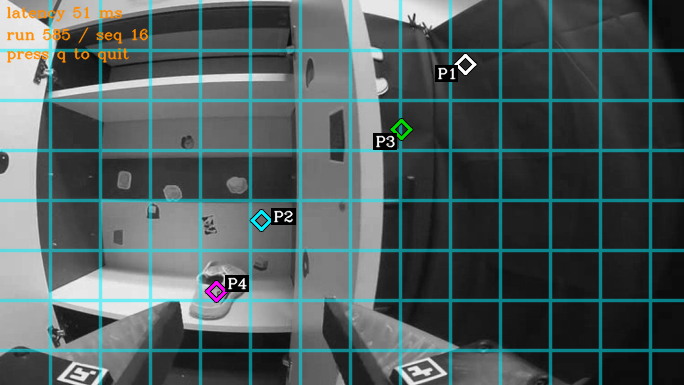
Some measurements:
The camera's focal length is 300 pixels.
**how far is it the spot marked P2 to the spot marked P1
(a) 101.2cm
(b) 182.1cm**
(a) 101.2cm

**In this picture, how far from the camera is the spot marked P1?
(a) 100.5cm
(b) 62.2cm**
(a) 100.5cm

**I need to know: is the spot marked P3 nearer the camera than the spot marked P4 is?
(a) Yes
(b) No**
(b) No

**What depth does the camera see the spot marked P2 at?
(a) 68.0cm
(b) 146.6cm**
(a) 68.0cm

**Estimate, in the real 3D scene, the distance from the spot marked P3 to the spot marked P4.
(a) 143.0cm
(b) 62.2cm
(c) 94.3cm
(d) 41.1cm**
(c) 94.3cm

